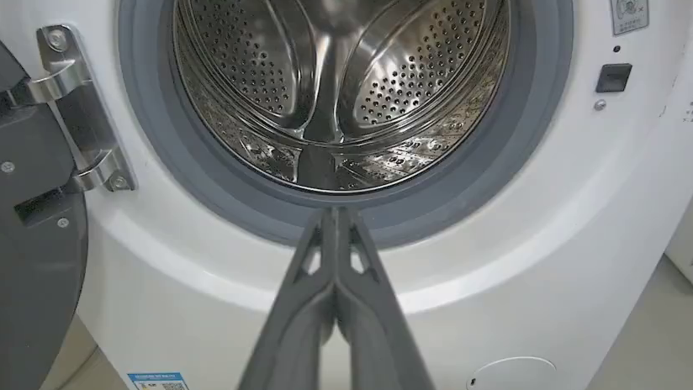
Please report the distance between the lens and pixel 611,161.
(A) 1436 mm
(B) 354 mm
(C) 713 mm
B
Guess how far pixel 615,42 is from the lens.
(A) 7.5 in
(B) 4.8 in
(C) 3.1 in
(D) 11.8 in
D
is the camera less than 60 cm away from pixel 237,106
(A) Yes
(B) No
A
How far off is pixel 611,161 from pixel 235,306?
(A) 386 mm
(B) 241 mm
A
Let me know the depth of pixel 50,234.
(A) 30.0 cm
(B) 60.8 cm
A
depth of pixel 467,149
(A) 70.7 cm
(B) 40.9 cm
B
